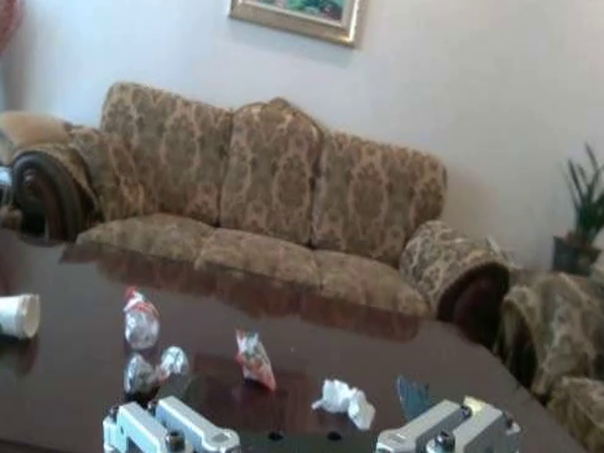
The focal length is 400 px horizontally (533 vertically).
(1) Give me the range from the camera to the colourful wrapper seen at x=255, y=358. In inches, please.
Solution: 34.1 in
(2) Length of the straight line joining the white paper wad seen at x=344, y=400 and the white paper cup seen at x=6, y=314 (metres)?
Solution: 0.715 m
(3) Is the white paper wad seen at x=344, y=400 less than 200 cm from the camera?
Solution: Yes
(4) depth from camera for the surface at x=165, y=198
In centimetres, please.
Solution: 235.2 cm
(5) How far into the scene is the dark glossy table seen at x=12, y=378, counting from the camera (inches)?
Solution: 27.4 in
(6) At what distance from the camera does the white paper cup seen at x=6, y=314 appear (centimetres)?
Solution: 77.9 cm
